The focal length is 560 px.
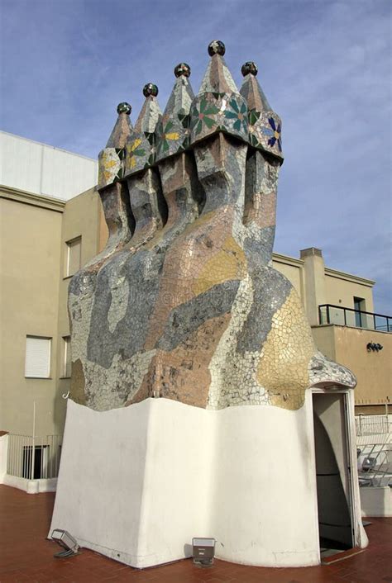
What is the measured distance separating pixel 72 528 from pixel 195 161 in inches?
234

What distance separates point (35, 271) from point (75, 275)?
8.57 m

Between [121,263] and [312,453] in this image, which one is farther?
[121,263]

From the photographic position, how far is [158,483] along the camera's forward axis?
711cm

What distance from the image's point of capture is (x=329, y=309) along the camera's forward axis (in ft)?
68.8

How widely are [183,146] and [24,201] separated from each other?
1062 centimetres

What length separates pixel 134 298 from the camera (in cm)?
855

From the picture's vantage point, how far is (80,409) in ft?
29.0

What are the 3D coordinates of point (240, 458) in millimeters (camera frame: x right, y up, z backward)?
(582, -2204, -7340)

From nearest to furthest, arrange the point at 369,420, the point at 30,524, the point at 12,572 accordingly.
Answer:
the point at 12,572 < the point at 30,524 < the point at 369,420

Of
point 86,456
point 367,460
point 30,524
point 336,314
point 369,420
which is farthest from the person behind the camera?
point 336,314

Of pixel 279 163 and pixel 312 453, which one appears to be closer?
pixel 312 453

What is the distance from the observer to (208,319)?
782cm

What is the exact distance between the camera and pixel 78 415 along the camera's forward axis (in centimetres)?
881

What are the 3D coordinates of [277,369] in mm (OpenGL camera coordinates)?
(1094, -1049, -7488)

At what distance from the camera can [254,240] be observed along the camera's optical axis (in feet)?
28.6

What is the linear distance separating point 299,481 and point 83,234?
12261 mm

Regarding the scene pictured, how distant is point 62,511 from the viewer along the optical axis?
854 centimetres

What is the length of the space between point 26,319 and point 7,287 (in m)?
1.18

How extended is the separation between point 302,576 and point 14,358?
12.6m

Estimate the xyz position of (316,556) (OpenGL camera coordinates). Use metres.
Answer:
(1.52, -3.35, -7.02)

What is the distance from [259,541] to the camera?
22.9ft

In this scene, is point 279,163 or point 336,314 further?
point 336,314
